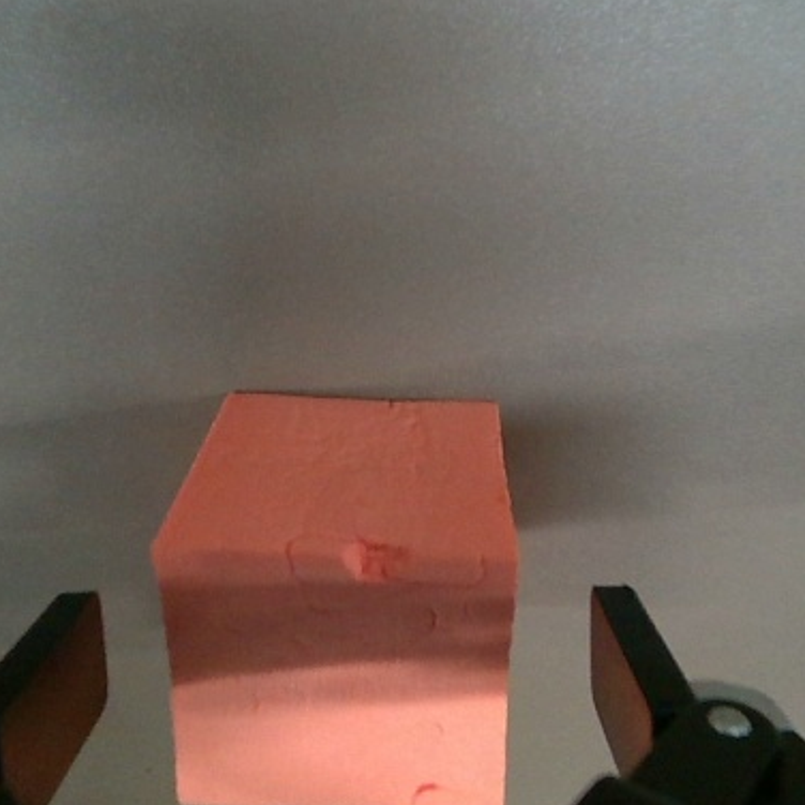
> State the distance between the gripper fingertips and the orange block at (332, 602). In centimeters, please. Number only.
3.0
